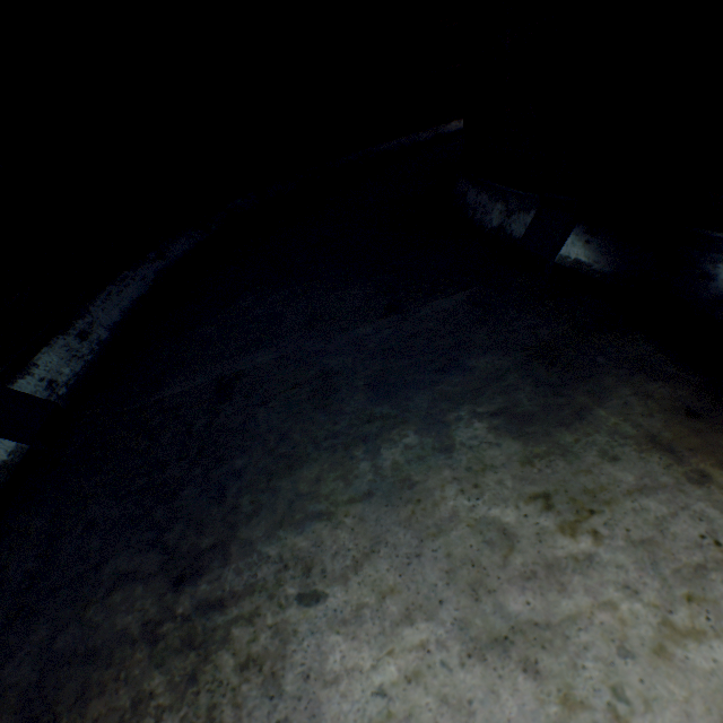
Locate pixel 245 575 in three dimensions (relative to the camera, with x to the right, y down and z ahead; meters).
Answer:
(-0.18, 0.33, 0.56)

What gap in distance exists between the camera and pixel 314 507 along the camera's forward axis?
2.07ft

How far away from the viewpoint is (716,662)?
0.38m

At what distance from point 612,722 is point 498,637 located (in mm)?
116

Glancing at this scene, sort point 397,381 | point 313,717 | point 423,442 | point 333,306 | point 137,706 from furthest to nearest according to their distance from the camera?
point 333,306, point 397,381, point 423,442, point 137,706, point 313,717

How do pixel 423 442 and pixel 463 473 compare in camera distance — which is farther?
pixel 423 442

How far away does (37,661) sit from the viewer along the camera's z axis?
527 millimetres

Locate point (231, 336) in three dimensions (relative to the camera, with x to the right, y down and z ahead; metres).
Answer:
(-0.45, -0.09, 1.24)

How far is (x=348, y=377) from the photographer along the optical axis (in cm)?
91

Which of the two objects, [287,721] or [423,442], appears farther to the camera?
[423,442]

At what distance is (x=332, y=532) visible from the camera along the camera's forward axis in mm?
586

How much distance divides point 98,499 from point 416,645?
0.70 m

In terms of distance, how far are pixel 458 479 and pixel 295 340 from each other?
2.23 feet

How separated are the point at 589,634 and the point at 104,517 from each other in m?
0.83

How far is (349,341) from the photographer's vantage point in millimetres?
1043

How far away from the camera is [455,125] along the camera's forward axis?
3951 mm

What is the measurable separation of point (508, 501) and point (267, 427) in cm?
52

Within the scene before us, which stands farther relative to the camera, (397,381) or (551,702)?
(397,381)

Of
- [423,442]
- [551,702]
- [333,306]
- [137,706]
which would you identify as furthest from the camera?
[333,306]

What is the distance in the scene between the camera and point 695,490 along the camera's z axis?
20.3 inches

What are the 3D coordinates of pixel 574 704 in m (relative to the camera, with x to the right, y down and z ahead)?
(0.22, 0.36, 0.38)

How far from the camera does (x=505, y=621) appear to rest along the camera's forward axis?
0.44 metres

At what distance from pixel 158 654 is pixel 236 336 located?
0.89m
